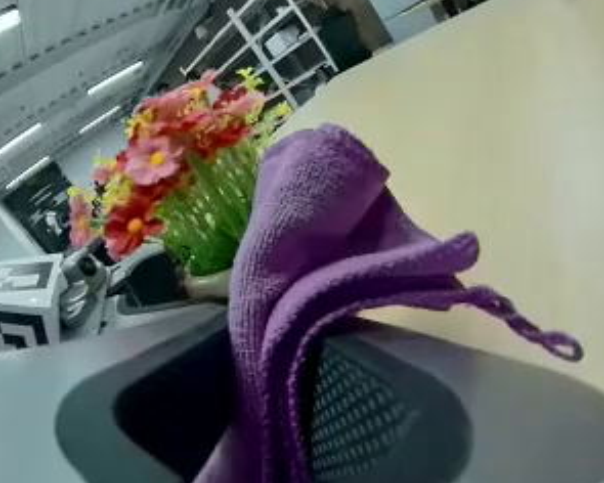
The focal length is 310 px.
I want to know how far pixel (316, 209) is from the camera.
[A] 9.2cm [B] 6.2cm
[A] 9.2cm
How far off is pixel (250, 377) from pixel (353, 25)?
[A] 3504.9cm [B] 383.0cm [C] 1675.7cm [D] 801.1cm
[B] 383.0cm
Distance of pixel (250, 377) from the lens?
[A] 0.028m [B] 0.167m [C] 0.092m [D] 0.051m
[C] 0.092m
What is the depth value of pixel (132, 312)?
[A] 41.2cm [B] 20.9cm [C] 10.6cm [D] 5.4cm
[B] 20.9cm
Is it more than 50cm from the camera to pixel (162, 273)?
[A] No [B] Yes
[A] No
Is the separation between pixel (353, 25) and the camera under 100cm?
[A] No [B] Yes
[A] No
